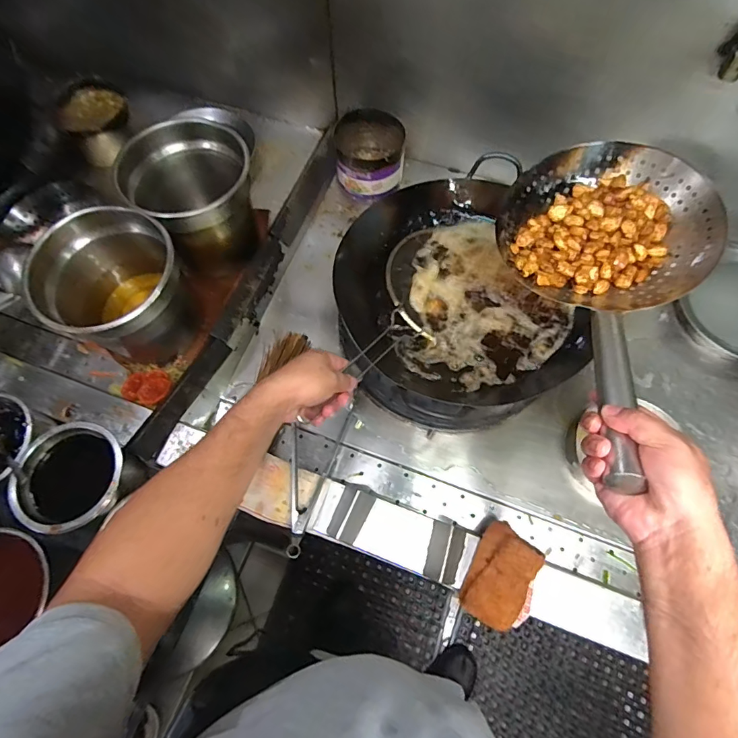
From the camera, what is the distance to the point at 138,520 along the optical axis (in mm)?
375

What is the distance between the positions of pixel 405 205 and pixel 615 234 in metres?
0.376

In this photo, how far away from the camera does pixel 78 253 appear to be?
771mm

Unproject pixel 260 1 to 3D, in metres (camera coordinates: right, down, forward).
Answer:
(-0.251, -0.852, 1.021)

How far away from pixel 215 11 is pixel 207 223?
71.7 cm

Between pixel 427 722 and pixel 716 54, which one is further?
pixel 716 54

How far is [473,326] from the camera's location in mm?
754

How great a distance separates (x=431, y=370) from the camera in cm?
70.8

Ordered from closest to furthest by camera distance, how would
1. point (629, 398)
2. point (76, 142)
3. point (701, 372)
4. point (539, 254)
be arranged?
point (629, 398), point (539, 254), point (701, 372), point (76, 142)

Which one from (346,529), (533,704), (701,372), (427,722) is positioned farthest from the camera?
(533,704)

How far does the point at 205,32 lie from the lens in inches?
45.63

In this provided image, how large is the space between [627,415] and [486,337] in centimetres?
37.8

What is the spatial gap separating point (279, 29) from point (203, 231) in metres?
0.608

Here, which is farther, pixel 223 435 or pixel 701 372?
pixel 701 372

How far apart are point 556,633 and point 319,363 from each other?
1.290 meters

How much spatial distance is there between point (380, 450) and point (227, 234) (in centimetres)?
51.2

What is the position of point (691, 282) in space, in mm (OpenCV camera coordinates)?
(383, -103, 522)

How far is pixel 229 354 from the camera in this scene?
859mm

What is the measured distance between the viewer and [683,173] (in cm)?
56.3

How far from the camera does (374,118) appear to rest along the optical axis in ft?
3.272

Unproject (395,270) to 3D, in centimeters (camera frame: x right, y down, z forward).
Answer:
(4.7, -17.5, 78.2)

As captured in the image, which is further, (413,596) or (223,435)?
(413,596)

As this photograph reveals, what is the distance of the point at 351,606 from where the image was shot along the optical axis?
1.352 metres
